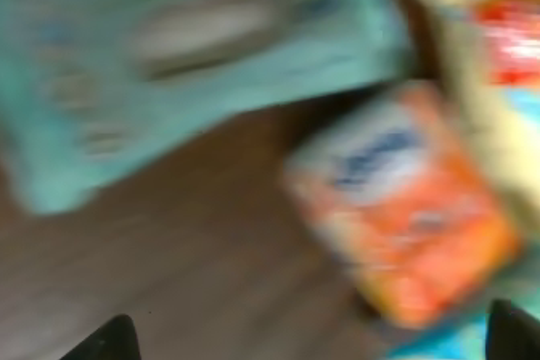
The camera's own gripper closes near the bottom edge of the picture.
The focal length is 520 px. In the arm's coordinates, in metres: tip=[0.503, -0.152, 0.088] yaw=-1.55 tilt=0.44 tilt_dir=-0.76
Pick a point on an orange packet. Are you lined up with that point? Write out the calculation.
Orange packet: pixel (399, 206)
Spot straight below the gripper: (216, 227)
Error right in the image ≈ 0.058 m
Error up in the image ≈ 0.010 m
Image right, in the arm's axes = (cos(yaw), sin(yaw)) = (cos(-1.55), sin(-1.55)) = (0.021, -1.000)
Image up, in the arm's axes = (-sin(yaw), cos(yaw)) = (1.000, 0.021)
Move = error right × image right + error up × image up = 0.058 × (0.021, -1.000) + 0.010 × (1.000, 0.021) = (0.011, -0.058) m
Goal = tip + move = (0.503, -0.152) + (0.011, -0.058) = (0.514, -0.210) m
Distance to move = √(0.011² + (-0.058)²) = 0.059 m
Lined up (within 0.02 m)? 0.059 ≥ 0.02, so no
